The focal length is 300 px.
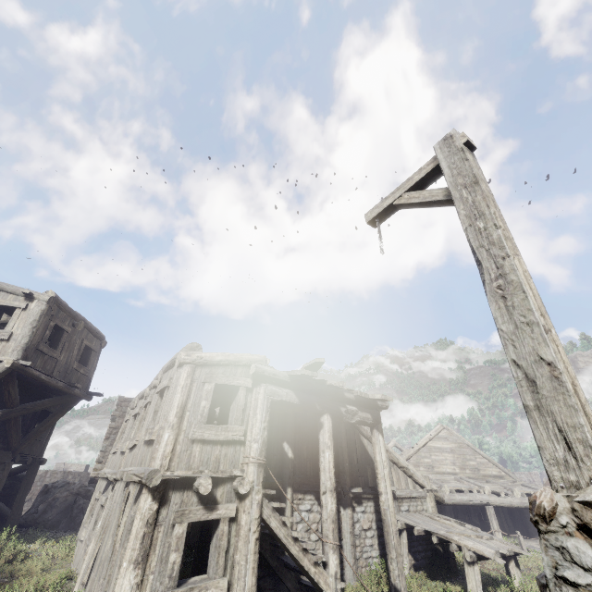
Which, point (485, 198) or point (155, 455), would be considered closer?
point (485, 198)

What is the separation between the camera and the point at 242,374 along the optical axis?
8180 mm

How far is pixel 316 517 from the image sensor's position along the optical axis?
9609 millimetres

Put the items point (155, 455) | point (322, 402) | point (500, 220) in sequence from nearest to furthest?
1. point (500, 220)
2. point (155, 455)
3. point (322, 402)

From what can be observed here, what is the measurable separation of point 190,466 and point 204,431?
2.44 feet

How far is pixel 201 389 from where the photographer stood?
24.3ft

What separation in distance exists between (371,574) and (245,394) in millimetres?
6835

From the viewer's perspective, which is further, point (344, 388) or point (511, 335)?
point (344, 388)

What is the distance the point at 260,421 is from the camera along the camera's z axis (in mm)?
7621

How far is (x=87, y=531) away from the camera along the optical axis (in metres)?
10.2

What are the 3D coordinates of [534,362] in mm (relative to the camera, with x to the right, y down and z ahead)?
(1663, 462, 2066)

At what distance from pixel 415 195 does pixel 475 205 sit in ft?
3.24

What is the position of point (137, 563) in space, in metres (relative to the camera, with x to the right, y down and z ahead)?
(-2.83, 4.77, 5.27)

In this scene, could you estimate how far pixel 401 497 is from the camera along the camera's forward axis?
11.8 meters

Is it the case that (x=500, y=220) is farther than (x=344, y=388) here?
No

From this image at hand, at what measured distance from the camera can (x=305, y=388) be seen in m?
8.78

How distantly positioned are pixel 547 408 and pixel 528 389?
145mm

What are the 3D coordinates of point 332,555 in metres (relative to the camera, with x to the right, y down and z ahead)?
(0.88, 6.27, 7.16)

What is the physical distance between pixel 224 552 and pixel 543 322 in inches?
286

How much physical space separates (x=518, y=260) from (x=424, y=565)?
1374 centimetres

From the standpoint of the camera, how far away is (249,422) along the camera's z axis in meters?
7.70

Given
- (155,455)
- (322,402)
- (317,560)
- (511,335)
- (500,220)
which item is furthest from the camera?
(322,402)

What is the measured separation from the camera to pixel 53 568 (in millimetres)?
9453
